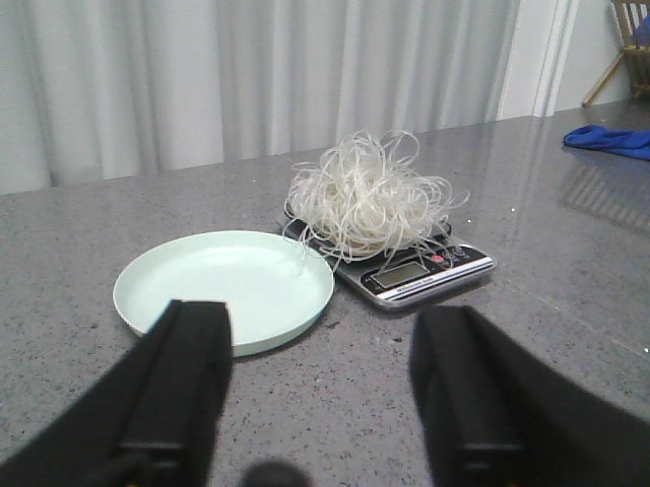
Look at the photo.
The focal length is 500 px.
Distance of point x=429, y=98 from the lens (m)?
About 1.026m
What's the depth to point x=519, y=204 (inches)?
About 26.7in
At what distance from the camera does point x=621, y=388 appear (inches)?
About 14.2in
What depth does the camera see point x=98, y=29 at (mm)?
About 630mm
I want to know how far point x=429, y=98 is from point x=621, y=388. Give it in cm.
About 76.3cm
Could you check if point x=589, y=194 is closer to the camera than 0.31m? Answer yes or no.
No
